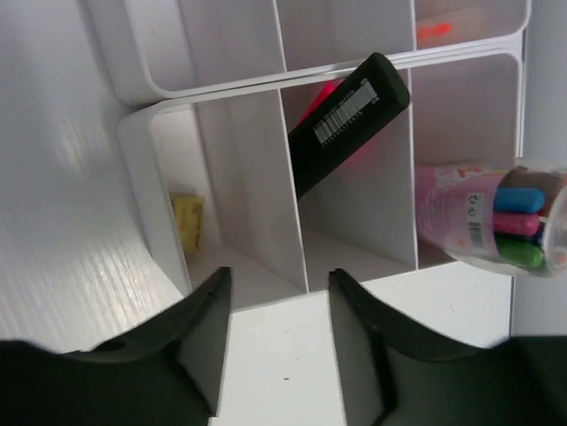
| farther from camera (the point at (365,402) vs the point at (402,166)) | The point at (402,166). |
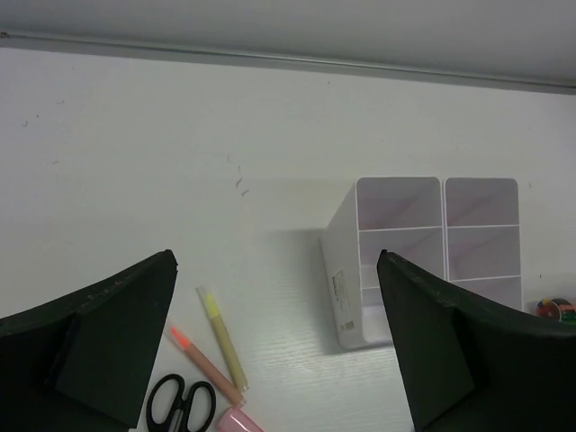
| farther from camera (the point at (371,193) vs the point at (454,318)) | The point at (371,193). |
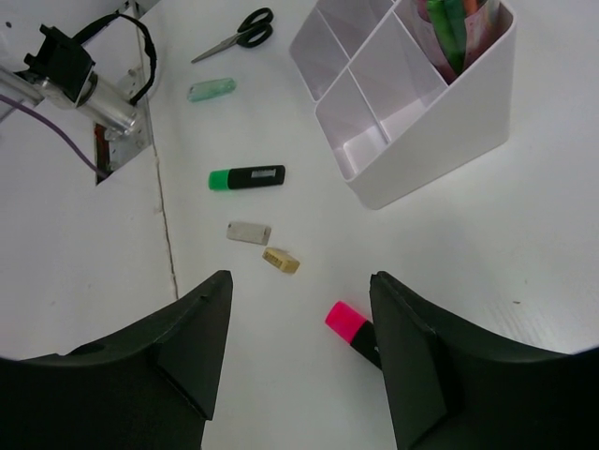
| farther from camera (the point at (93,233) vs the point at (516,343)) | The point at (93,233). |
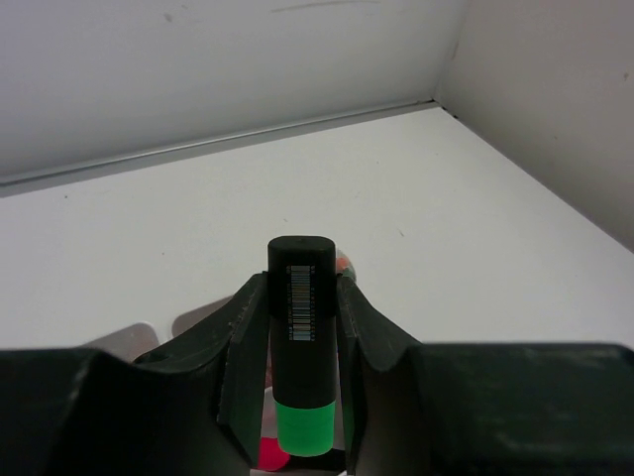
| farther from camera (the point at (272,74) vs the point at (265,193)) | The point at (272,74). |
